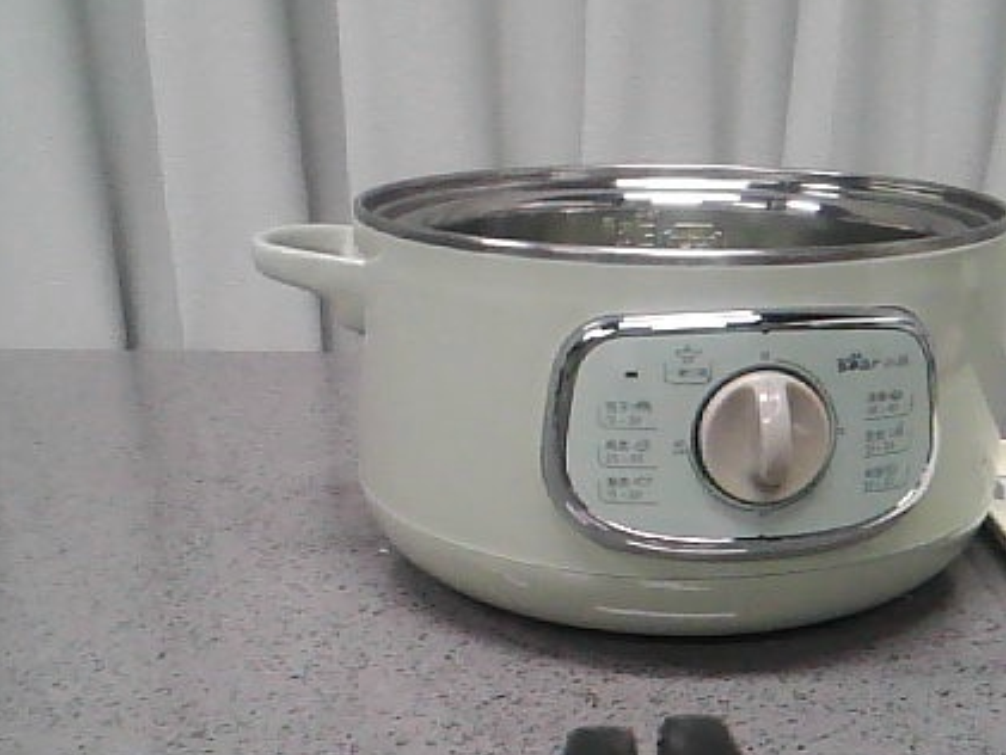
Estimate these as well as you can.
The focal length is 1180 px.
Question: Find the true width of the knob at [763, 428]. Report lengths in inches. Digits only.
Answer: 1.6

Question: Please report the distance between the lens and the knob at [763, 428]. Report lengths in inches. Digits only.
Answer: 13.1

